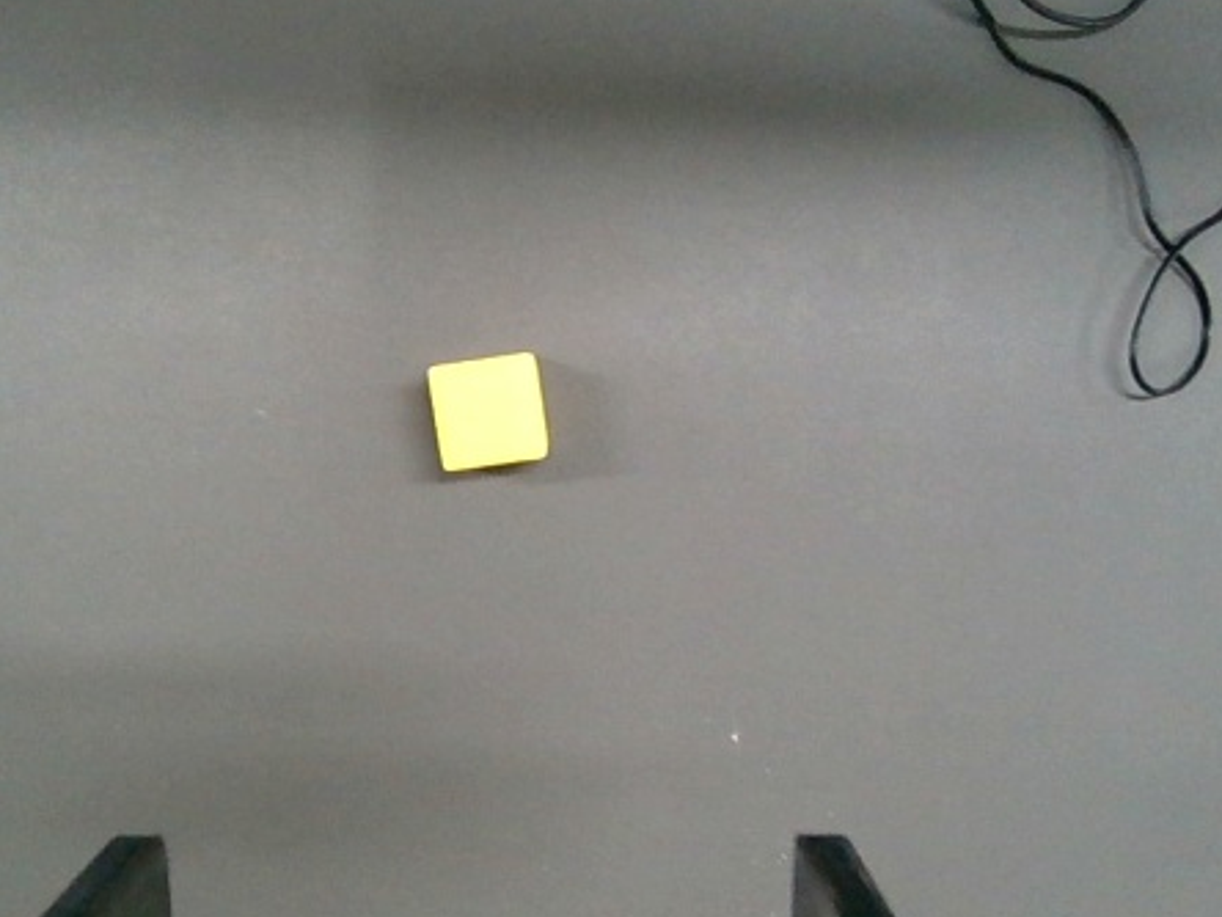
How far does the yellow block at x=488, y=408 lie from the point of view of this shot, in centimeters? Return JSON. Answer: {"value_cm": 50}
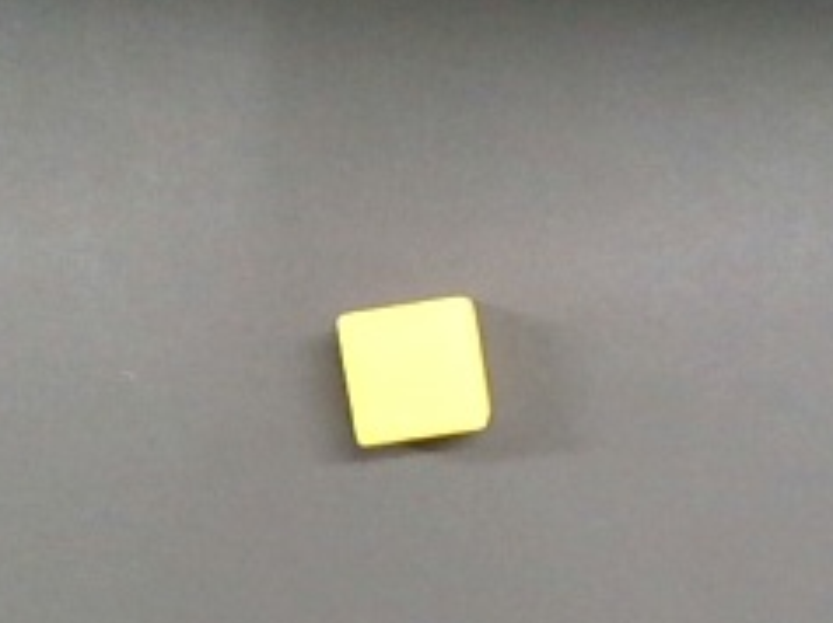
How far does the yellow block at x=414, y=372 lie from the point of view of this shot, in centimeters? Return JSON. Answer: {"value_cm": 51}
